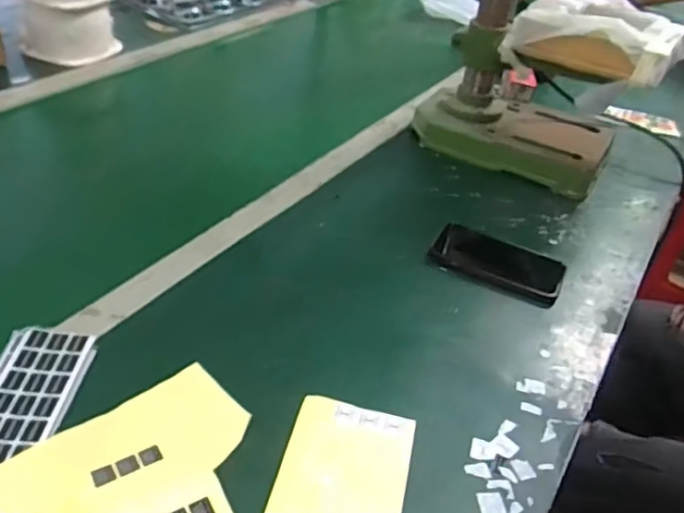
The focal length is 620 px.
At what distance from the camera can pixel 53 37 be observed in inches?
37.89

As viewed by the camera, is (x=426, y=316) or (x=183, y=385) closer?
(x=183, y=385)

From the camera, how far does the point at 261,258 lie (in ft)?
2.130

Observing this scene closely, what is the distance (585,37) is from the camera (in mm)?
721

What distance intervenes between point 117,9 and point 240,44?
29.6cm

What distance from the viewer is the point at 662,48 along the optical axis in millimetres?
699

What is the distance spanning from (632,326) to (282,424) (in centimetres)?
66.5

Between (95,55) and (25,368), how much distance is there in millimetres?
665

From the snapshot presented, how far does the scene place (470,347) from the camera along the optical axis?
0.589 m

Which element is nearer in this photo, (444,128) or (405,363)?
(405,363)

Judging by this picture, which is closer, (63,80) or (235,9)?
(63,80)

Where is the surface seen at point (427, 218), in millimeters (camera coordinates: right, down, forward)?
(106, -47, 763)

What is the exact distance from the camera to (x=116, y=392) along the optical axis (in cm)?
50.9

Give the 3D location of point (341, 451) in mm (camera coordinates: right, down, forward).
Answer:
(0, 154, 486)

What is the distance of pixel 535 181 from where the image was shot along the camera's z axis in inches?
33.71

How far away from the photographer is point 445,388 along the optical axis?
54.6 cm

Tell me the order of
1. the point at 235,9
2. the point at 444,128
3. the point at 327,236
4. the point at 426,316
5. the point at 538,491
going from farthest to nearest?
1. the point at 235,9
2. the point at 444,128
3. the point at 327,236
4. the point at 426,316
5. the point at 538,491

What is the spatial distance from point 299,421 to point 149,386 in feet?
0.425

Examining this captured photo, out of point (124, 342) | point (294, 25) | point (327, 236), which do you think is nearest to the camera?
point (124, 342)

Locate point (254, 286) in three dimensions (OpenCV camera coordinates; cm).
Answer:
(-8.7, 2.9, 61.4)

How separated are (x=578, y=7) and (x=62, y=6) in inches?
29.21

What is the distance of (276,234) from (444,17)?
904 millimetres

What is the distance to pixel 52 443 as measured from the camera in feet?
1.517
